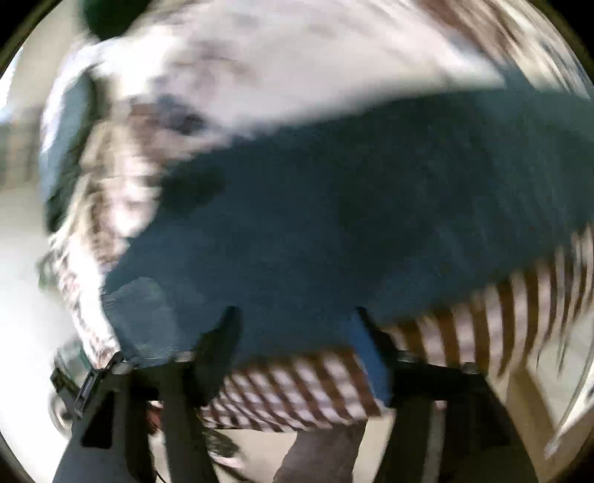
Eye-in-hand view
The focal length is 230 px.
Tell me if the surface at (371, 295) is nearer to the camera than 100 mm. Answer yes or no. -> no
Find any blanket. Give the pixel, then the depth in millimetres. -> (297, 52), 153 mm
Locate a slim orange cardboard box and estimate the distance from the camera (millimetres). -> I can't find the slim orange cardboard box in this picture.
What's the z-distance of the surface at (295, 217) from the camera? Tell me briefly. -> The distance from the camera to the surface at (295, 217) is 188 mm.
